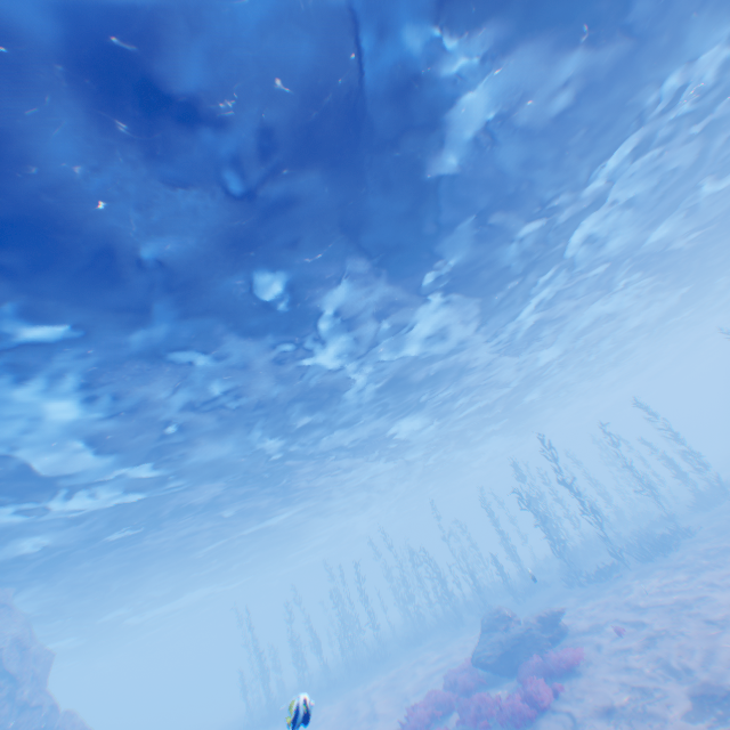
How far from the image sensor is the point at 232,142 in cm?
724

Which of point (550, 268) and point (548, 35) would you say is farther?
point (550, 268)

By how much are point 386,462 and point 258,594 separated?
209 feet

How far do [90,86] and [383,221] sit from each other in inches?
266

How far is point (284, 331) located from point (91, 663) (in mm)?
74980

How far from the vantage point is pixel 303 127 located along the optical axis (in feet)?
24.8

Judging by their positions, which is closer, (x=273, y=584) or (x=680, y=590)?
(x=680, y=590)

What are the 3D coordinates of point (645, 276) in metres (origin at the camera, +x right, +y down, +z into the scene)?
(17.09, -5.40, 22.28)

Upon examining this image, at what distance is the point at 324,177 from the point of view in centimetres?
862

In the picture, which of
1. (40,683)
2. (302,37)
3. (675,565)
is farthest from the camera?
(40,683)

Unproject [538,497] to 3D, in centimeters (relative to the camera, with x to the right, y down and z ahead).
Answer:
(1331, 1017, 2794)

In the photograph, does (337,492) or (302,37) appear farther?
(337,492)

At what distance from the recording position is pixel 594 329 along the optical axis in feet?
86.9

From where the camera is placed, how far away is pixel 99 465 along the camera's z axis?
1436 centimetres

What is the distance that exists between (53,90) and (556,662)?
745 inches

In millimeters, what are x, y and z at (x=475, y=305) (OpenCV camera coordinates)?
(4962, -2699, 16453)

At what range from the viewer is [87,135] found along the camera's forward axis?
6.25 m

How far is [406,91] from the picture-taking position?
7.85m

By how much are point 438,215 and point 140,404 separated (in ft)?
38.0

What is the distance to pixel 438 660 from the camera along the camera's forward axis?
20078 mm

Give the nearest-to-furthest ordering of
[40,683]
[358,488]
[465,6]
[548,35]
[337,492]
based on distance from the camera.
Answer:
[465,6], [548,35], [40,683], [337,492], [358,488]

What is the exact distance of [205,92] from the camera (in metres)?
6.45

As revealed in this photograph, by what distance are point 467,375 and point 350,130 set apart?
17.7 m
